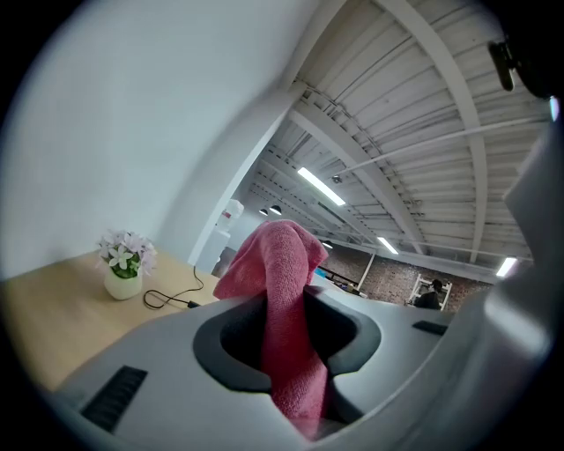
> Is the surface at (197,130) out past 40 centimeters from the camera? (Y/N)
Y.
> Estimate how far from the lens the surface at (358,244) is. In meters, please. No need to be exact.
About 4.84 meters from the camera.
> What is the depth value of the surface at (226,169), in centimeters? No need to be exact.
The surface at (226,169) sits about 104 centimeters away.
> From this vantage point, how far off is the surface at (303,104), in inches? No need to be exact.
Depth: 60 inches.
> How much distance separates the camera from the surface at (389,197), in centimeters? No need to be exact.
214 centimeters, roughly.
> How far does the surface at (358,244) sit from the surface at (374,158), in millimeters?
Roughly 4189 millimeters.
